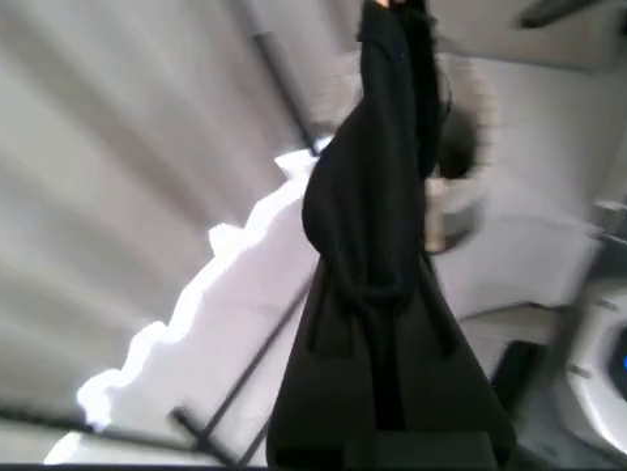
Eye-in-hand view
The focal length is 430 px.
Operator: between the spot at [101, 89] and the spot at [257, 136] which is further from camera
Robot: spot at [257, 136]
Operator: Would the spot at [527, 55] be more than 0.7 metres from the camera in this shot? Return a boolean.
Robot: true
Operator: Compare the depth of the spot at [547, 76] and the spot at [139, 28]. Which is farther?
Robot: spot at [547, 76]
